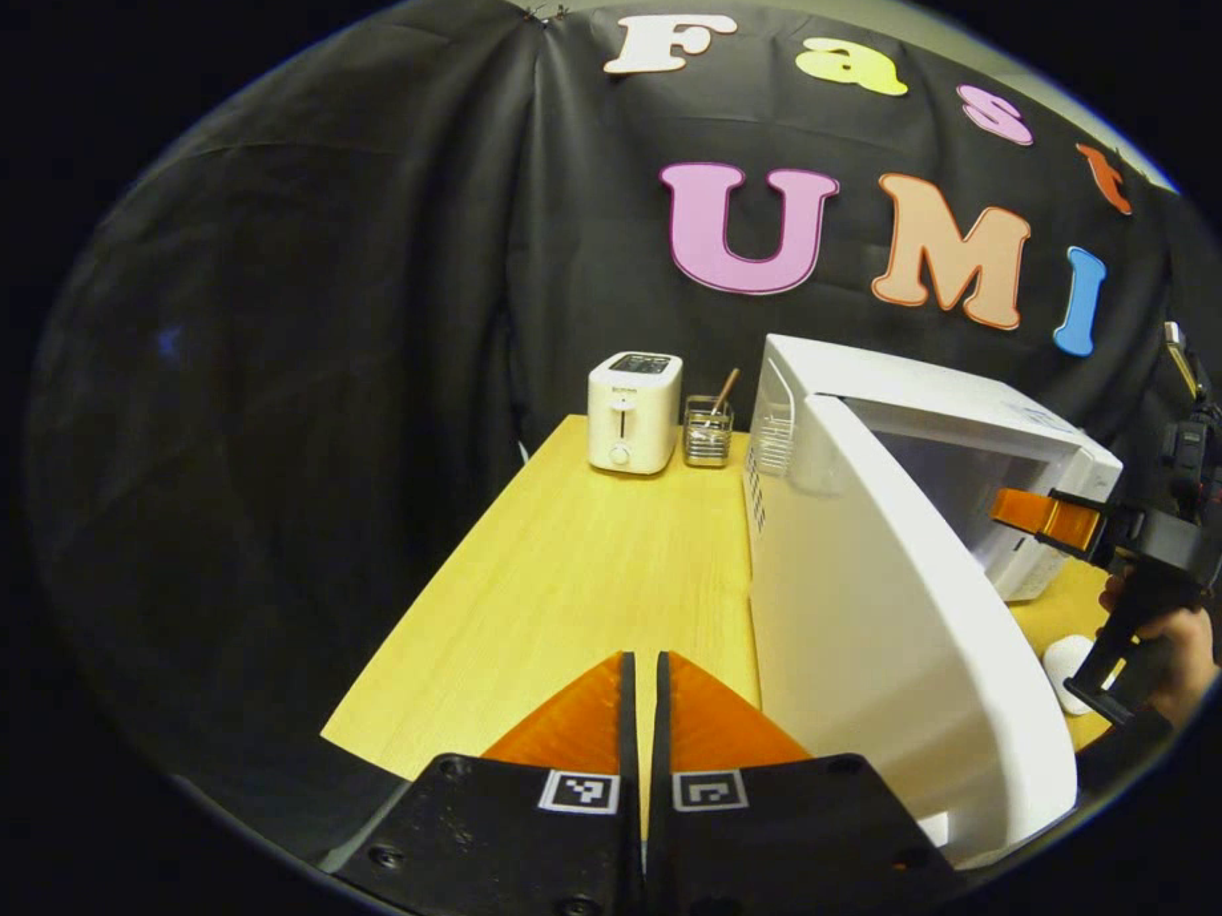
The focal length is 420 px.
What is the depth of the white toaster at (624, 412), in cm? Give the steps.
True span: about 13.0 cm
Opposite edges: (587, 408), (677, 418)
Apparent span = sqrt((677 - 587)^2 + (418 - 408)^2) = 91 px
Distance from the camera = focal length * true span / apparent span = 420 * 13.0 / 91 = 60.0 cm
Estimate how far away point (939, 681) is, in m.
0.101
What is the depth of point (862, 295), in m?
0.631
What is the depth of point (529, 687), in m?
0.301
